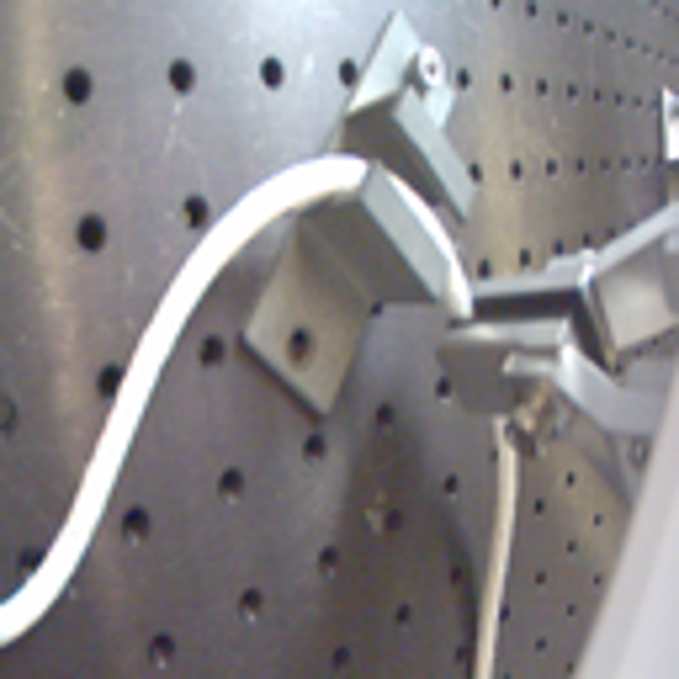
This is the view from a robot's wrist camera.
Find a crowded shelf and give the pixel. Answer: I don't see any crowded shelf in this image.
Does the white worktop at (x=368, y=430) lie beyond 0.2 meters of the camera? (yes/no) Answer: I don't see the white worktop anywhere in the frame.
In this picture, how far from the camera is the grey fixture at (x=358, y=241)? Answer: approx. 0.129 meters
